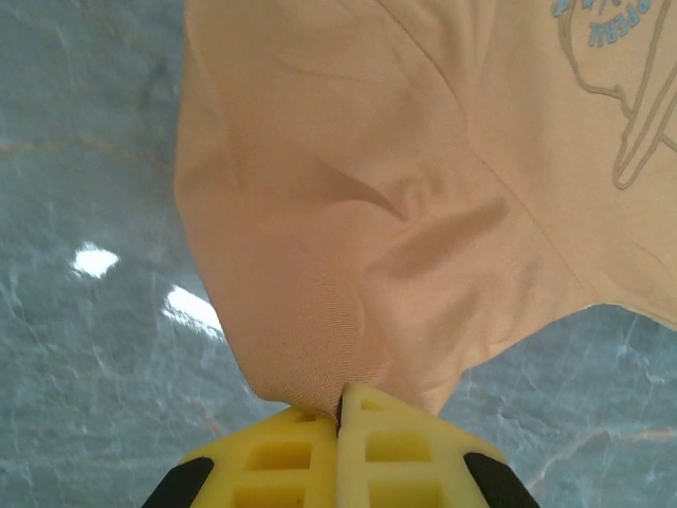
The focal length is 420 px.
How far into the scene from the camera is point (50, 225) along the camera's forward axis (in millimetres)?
132

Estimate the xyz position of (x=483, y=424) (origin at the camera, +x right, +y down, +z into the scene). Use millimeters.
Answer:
(65, 74, 180)

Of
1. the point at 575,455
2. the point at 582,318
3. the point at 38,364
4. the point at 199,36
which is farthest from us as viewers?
the point at 575,455

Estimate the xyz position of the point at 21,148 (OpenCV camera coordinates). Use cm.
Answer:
(-9.4, -3.2, 12.5)

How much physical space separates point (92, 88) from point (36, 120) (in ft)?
0.063

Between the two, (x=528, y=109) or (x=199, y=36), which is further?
(x=528, y=109)

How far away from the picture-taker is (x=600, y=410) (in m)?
0.187

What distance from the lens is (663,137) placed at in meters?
0.149

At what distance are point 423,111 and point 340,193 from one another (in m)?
0.040

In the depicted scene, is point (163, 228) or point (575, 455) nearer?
point (163, 228)

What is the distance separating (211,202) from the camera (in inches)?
5.21

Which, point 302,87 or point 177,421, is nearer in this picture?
point 302,87

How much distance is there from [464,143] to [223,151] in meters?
0.083

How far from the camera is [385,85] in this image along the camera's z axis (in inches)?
5.37

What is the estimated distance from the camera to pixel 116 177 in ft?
0.429

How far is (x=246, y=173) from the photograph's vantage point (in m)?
0.133

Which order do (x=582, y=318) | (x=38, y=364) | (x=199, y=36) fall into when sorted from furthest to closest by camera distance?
(x=582, y=318) → (x=38, y=364) → (x=199, y=36)

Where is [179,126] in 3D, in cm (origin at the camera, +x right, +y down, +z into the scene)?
(-4.8, -4.0, 12.9)

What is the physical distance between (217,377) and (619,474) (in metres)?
0.197

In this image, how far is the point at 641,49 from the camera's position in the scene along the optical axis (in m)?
0.141

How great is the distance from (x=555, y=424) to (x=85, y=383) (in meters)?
0.195

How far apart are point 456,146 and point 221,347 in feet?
0.363

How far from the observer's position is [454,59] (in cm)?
13.8
